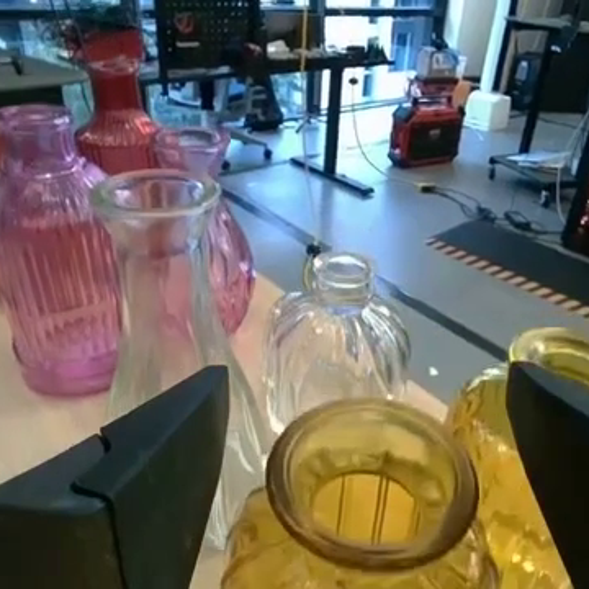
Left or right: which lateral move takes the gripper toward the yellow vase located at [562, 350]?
right
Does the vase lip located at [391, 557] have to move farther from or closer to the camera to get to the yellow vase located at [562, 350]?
farther
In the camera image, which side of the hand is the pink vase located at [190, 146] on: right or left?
left
